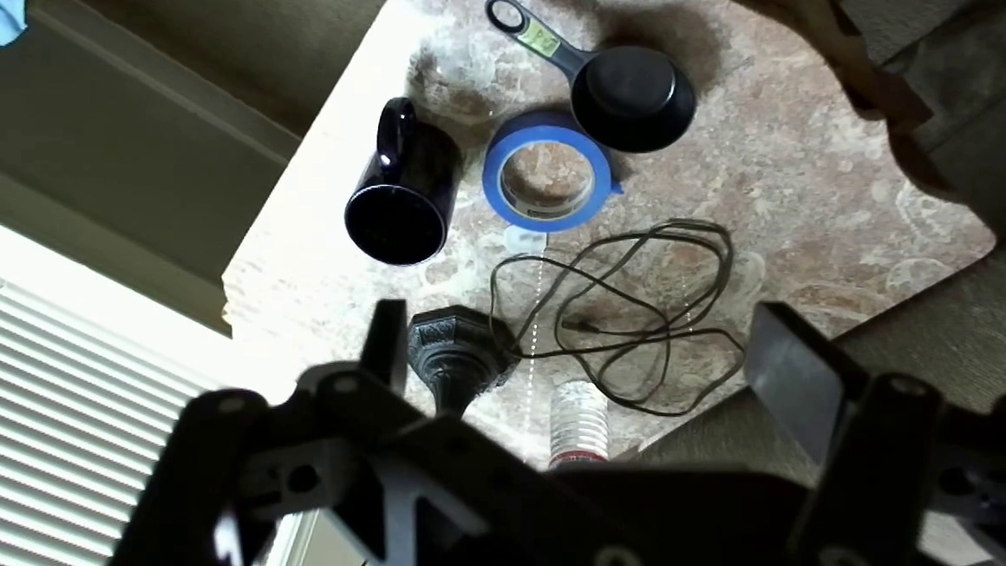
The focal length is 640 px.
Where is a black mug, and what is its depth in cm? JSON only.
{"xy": [433, 157], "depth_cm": 51.4}
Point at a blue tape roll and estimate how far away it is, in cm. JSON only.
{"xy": [495, 180], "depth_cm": 53.8}
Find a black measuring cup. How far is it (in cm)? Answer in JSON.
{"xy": [633, 102], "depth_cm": 49.7}
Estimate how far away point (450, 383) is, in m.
0.673
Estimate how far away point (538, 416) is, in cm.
78.5
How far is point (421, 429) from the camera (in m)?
0.096
